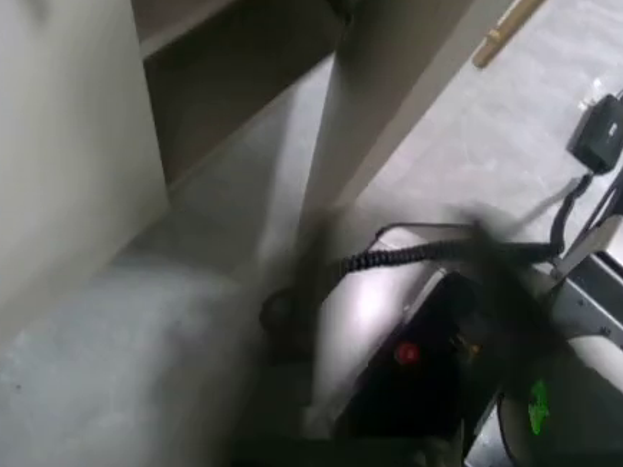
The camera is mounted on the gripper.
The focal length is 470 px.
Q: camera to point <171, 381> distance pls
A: It's about 0.692 meters away.
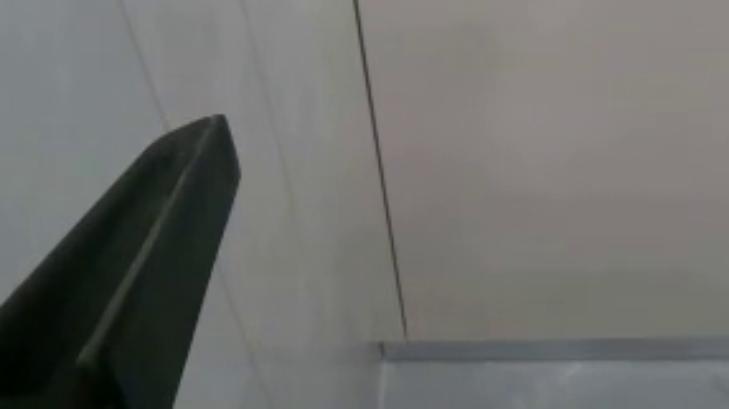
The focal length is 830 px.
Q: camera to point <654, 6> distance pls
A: It's about 0.458 meters away.
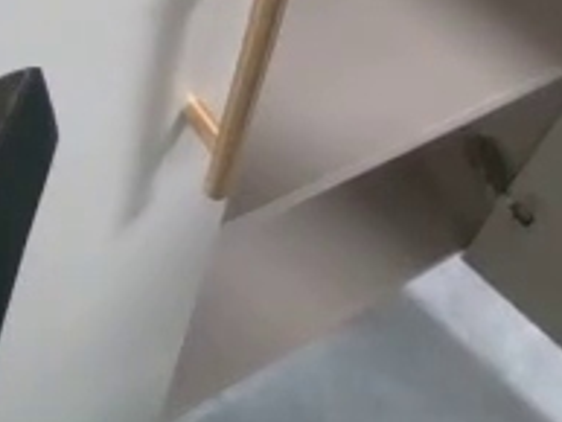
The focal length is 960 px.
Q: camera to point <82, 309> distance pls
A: It's about 0.510 meters away.
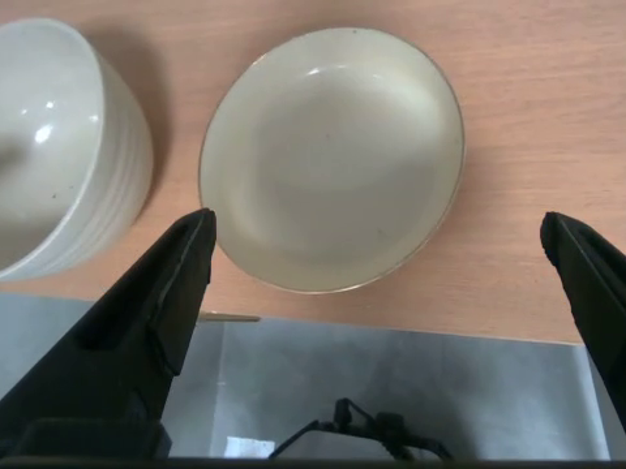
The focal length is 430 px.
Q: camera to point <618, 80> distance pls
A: It's about 0.202 meters away.
